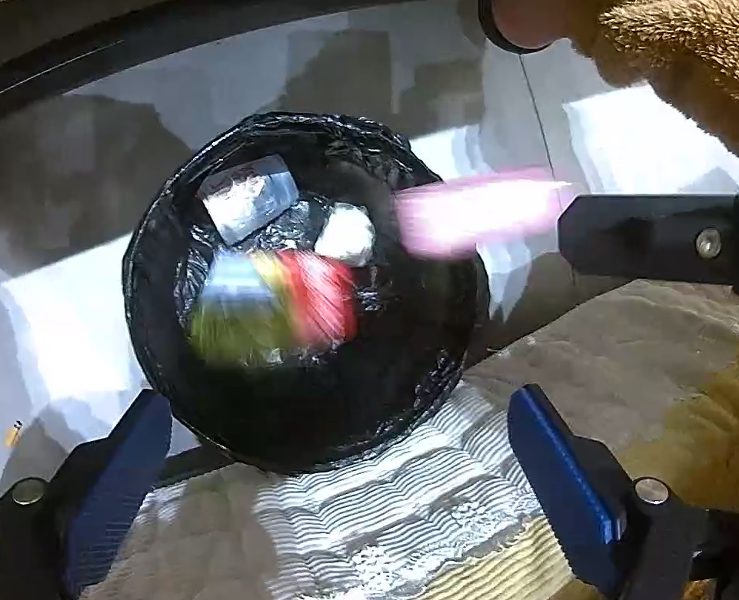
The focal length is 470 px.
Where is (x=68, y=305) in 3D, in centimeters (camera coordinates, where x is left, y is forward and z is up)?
(27.8, 38.0, -0.9)

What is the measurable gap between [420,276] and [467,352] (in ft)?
0.28

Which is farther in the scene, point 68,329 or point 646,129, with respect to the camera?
point 646,129

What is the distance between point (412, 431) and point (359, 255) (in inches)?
6.42

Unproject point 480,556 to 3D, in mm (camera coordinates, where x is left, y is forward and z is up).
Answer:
(-57, 211, -130)

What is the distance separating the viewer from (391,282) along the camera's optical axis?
428 mm

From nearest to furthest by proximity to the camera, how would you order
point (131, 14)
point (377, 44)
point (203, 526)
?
point (203, 526)
point (131, 14)
point (377, 44)

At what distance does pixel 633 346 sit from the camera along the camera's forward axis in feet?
1.12

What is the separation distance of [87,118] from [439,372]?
1.237 ft

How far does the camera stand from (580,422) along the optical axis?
0.28 metres

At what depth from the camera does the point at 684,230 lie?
8.3 cm

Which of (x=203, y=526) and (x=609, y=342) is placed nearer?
(x=203, y=526)

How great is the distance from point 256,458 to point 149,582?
0.366 ft

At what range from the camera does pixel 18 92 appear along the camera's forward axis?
0.983 ft

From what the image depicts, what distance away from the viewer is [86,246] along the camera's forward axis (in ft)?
1.24

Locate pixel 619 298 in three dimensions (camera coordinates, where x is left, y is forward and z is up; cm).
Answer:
(-24.8, 42.7, -0.1)

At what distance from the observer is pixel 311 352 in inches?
16.95

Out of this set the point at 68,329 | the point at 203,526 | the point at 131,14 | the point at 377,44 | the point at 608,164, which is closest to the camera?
the point at 203,526

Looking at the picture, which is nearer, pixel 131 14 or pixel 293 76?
pixel 131 14

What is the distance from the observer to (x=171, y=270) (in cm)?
35.7

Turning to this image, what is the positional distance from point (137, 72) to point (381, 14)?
0.812ft

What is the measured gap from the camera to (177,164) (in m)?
0.39

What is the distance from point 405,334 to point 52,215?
34.0 centimetres
